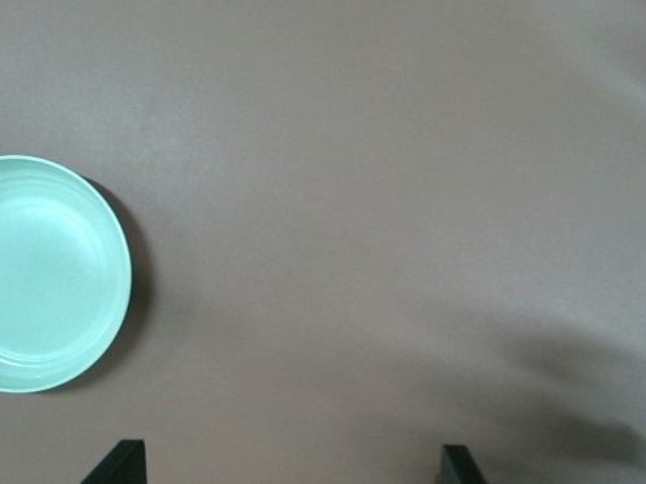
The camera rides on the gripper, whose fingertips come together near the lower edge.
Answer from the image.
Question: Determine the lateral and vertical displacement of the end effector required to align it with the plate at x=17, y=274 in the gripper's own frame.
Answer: Left by 0.258 m and up by 0.046 m.

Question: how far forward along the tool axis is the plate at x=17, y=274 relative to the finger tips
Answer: 0.272 m.

